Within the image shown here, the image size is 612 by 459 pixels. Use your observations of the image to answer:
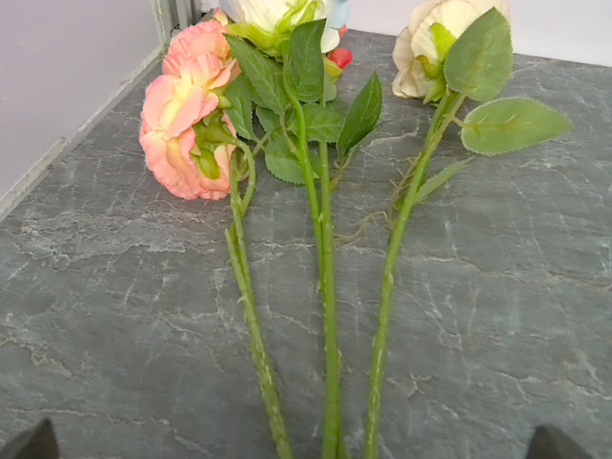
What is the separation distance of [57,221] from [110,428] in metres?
0.126

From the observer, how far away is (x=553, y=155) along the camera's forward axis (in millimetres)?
310

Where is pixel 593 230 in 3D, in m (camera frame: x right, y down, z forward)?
(0.153, -0.001, 0.269)

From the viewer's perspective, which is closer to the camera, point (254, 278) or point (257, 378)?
point (257, 378)

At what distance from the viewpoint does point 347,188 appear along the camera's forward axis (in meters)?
0.291

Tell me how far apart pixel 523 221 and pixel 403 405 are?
0.126m

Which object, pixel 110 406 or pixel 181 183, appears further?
pixel 181 183

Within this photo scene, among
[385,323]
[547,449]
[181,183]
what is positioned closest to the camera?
[547,449]

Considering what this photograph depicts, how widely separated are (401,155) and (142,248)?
0.552 feet

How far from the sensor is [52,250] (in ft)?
0.840

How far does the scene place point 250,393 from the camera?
20.8 centimetres

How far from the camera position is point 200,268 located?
0.821 feet

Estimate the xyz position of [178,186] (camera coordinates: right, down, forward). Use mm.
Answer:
(-74, -24, 272)

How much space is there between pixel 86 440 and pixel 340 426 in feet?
0.334

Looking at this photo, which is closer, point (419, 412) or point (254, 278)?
point (419, 412)

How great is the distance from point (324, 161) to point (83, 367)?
0.162 meters

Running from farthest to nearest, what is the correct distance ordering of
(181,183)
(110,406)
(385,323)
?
(181,183) > (385,323) > (110,406)

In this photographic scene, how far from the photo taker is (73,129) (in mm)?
360

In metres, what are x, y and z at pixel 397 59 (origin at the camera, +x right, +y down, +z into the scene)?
(0.065, -0.114, 0.339)

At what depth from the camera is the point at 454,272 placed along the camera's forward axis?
0.250m

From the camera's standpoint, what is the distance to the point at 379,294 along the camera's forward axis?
24.1 cm

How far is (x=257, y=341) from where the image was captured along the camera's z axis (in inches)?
8.73

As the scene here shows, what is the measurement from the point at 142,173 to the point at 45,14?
0.147m
